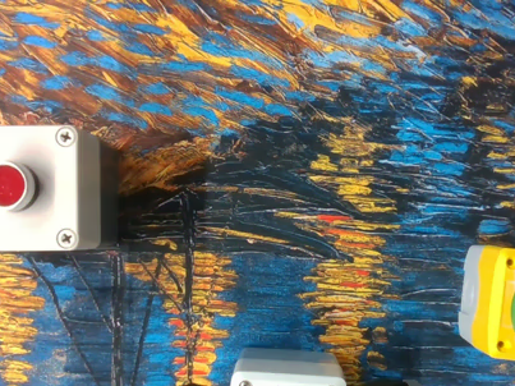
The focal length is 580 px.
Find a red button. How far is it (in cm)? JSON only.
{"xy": [4, 183], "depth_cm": 32.7}
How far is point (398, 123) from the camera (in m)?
0.427
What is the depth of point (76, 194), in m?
0.341
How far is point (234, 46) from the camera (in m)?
0.424
